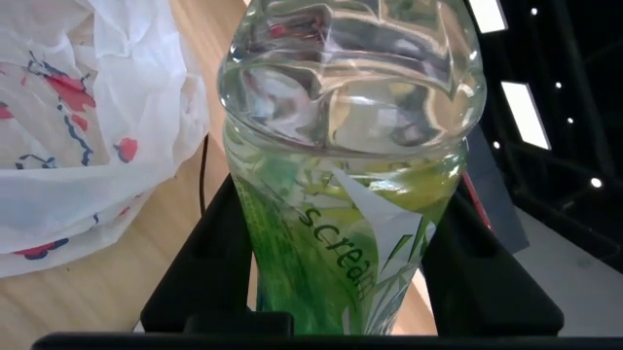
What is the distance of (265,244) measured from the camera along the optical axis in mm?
88

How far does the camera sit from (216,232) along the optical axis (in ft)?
0.299

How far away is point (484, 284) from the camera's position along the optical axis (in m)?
0.073

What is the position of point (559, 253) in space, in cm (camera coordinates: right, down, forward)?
(276.0, 86.6, 352.1)

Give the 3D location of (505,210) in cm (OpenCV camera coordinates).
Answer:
(136.1, 24.7, 221.2)

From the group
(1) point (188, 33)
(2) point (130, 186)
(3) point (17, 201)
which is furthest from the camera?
(1) point (188, 33)

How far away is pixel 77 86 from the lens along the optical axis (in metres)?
0.277

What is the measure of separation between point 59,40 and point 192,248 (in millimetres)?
302

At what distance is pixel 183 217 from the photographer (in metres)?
0.319

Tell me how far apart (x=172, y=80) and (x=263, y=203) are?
0.946 ft

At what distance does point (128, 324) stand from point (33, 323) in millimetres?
53

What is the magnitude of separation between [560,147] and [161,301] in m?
4.351

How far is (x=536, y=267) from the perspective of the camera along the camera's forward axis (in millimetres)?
3458

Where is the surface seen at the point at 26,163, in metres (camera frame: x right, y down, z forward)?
(-0.176, -0.007, 0.200)

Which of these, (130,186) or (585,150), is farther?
(585,150)

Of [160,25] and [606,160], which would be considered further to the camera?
[606,160]

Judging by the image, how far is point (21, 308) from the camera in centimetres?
15.7

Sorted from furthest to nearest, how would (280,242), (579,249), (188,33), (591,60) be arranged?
(579,249), (591,60), (188,33), (280,242)

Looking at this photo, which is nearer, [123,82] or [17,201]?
[17,201]

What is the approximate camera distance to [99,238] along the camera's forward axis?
196mm

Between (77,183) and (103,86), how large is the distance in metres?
0.152

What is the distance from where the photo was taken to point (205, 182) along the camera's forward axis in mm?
401

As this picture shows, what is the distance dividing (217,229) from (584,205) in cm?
451.1
